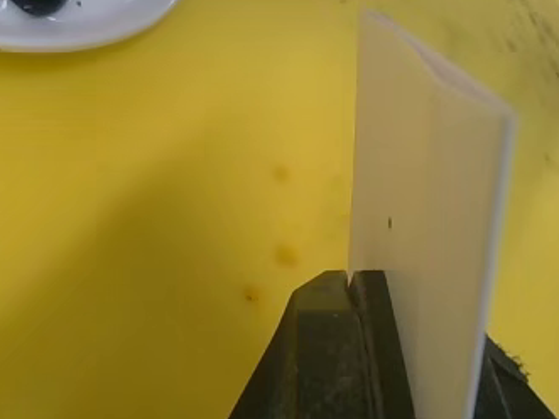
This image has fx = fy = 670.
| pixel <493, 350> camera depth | 7.2cm |
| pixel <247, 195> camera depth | 15.8cm |
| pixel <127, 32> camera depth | 15.1cm |
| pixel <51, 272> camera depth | 12.3cm |
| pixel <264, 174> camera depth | 16.5cm |
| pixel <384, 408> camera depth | 6.4cm |
